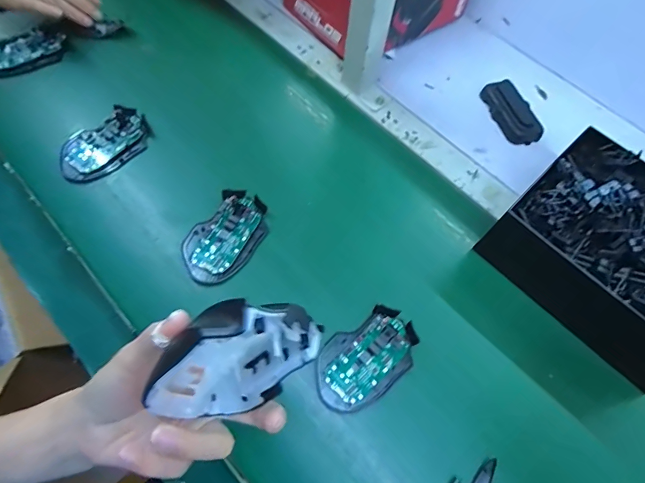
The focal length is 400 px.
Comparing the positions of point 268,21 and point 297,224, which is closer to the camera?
point 268,21

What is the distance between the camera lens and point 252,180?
2.494 ft

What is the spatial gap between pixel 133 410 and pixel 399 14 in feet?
1.886

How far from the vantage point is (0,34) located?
611 mm

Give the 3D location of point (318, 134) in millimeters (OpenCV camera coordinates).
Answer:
(-7, -195, 731)

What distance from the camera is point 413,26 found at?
60.6cm

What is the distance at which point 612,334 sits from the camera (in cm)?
43.2

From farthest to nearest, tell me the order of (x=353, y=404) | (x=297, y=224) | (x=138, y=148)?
(x=297, y=224) > (x=138, y=148) > (x=353, y=404)

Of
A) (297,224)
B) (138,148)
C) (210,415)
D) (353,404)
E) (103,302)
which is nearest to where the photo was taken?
(210,415)

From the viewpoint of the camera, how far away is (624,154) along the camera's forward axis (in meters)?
0.450

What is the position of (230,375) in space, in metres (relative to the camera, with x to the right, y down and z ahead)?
(-0.059, 0.086, 0.258)

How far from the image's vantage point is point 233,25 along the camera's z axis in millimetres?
684

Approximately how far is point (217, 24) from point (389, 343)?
593 mm

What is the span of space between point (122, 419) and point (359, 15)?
47.2 centimetres

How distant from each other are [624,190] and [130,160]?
0.571 meters

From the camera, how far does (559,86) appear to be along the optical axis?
611mm

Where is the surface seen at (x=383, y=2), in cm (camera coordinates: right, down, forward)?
(7.0, -27.3, 45.9)

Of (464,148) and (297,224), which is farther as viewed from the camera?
(297,224)

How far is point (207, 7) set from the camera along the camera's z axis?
25.96 inches

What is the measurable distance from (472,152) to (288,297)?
49.9cm

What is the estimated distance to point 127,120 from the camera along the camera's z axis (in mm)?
522

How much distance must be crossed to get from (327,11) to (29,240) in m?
0.492

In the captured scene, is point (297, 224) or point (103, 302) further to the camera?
point (297, 224)
